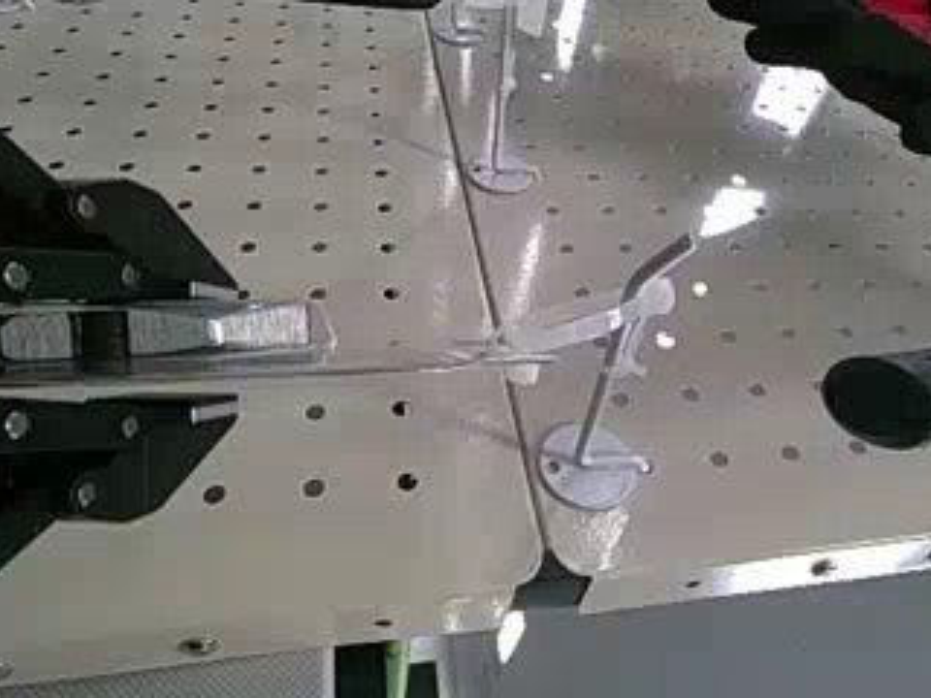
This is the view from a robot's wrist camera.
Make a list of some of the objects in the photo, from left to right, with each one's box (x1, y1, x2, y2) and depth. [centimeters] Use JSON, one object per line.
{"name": "white metal peg hook", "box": [468, 0, 541, 195], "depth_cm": 32.3}
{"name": "white metal peg hook", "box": [535, 233, 698, 512], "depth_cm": 21.0}

